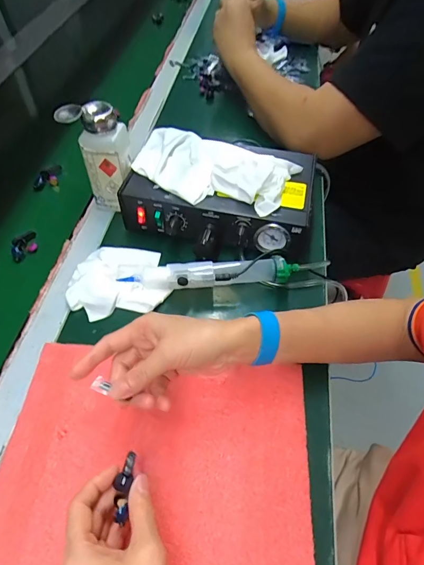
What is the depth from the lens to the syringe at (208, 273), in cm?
42.8
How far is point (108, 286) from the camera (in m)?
0.417
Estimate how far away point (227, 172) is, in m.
0.447
